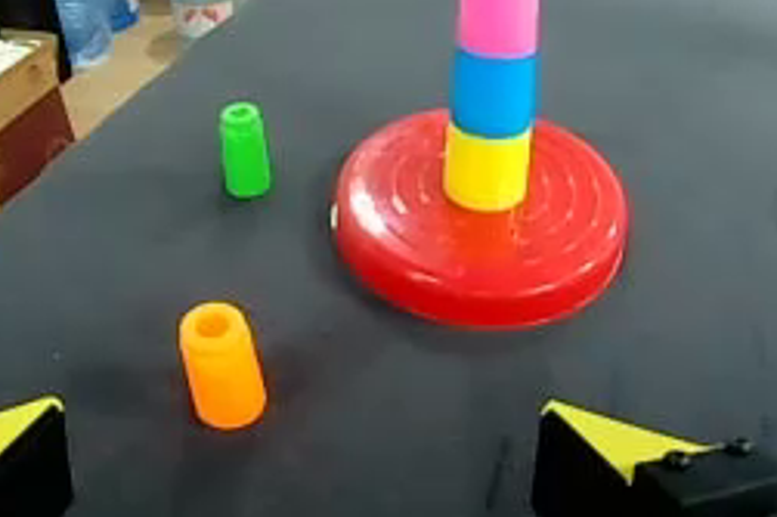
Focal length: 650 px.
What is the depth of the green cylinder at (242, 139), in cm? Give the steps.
Real size ≈ 5.8 cm
Opposite edges: (238, 103), (250, 195)
Size in pixels = √((250 - 238)² + (195 - 103)²) = 93 px
Distance = focal length · real size / size in pixels = 650 · 5.8 / 93 = 40.5 cm
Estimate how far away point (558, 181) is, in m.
0.364
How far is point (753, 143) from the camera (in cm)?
43.0
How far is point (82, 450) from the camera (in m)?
0.267
